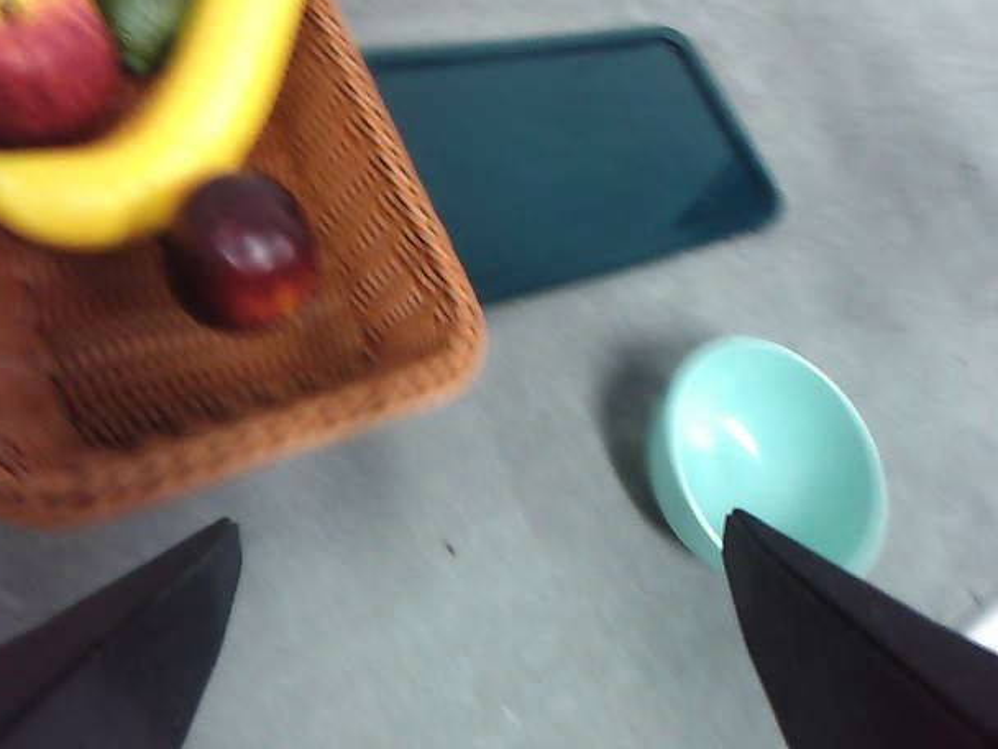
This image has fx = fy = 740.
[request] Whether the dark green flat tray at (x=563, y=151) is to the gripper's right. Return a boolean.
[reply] true
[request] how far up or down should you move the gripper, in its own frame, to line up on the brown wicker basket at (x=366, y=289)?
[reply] down 2.2 cm
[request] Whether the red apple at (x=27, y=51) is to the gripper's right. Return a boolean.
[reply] false
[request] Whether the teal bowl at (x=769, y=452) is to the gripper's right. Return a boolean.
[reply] true
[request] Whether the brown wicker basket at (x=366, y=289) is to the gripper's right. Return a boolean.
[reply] false
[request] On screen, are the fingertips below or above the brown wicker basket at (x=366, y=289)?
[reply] below
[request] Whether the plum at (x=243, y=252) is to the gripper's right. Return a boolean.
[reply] false
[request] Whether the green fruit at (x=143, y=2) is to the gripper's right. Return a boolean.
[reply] false
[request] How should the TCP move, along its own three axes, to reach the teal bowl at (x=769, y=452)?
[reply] right 15.8 cm, then down 12.7 cm, then forward 27.0 cm
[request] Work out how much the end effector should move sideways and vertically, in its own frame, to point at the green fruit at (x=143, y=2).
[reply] left 14.9 cm, then up 10.1 cm
